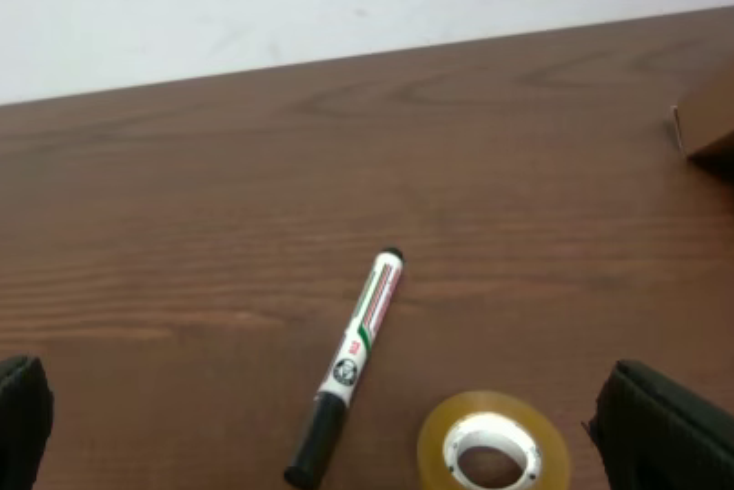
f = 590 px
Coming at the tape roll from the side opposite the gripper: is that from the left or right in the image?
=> right
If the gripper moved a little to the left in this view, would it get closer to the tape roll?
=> no
